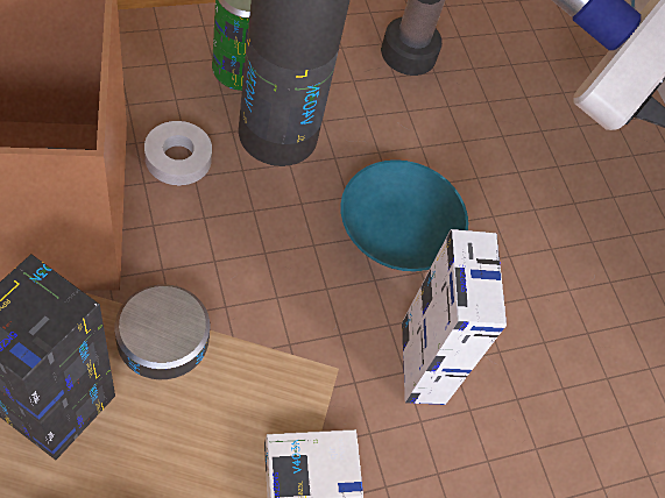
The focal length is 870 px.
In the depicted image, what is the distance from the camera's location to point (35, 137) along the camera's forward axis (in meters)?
0.918

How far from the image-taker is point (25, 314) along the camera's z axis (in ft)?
2.040

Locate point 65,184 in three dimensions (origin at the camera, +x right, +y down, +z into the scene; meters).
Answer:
(-0.207, -0.050, 0.690)

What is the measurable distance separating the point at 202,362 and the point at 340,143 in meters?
0.302

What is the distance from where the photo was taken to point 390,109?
1.015m

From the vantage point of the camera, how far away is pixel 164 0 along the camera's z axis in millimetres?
1184

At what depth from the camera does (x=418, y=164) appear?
3.097 ft

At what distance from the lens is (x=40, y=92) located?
2.909ft

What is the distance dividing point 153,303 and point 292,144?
0.230m

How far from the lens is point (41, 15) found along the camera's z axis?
798 millimetres

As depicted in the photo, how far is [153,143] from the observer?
36.13 inches

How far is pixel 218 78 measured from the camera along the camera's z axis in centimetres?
98.8

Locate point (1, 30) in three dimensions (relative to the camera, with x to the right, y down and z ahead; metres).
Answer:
(-0.300, -0.198, 0.810)

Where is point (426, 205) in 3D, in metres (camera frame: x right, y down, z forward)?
(0.103, -0.047, 0.948)
